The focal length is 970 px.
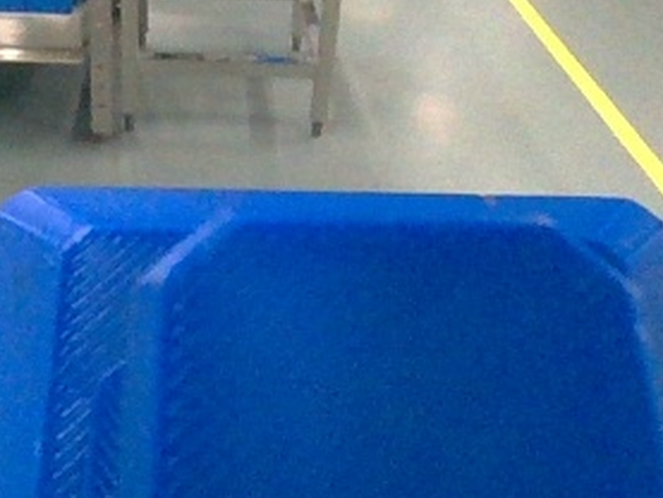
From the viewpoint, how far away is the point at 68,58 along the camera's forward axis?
2030mm

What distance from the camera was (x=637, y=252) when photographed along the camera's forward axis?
0.069 m

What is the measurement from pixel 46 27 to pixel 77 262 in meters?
2.065

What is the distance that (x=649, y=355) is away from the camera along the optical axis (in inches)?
2.61

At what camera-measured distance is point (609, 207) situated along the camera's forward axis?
7.3 centimetres

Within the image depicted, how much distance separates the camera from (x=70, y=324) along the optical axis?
0.216 feet

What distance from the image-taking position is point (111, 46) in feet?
7.129

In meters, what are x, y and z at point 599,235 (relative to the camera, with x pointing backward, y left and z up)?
(-0.069, -0.018, 0.001)

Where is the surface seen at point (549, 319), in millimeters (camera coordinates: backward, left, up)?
(-66, -14, -5)

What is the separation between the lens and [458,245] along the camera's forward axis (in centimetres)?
6.7

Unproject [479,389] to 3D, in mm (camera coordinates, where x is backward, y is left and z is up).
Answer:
(-65, -9, -9)

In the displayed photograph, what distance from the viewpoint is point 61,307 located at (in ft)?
0.218

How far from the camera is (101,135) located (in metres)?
2.291
